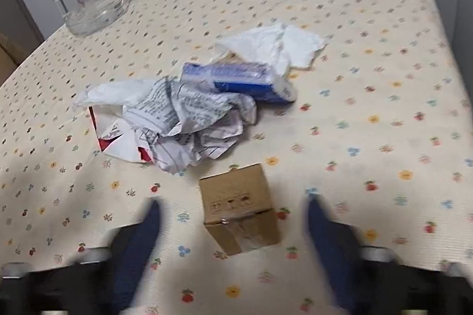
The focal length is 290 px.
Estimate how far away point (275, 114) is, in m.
0.21
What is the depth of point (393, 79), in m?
0.21
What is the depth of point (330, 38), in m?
0.27
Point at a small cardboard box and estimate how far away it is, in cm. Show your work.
Location: (236, 200)
Opposite edges: (203, 220), (272, 201)
Size in the image = √((272 − 203)² + (220 − 201)²) = 72 px
Physical size ≈ 3.1 cm
Depth = focal length × physical size ÷ size in the image = 290 × 3.1 ÷ 72 = 12.5 cm
